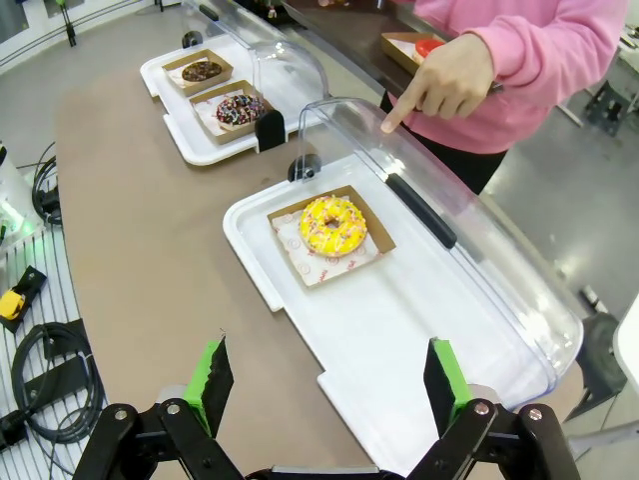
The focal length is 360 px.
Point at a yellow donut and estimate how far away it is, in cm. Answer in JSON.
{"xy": [333, 230], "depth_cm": 50.2}
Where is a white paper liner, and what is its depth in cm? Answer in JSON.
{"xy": [314, 267], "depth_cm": 50.4}
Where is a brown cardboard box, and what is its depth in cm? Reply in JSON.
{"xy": [389, 49], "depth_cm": 53.8}
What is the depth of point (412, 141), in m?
0.41
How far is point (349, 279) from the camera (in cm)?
49.9
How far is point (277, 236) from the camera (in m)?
0.52
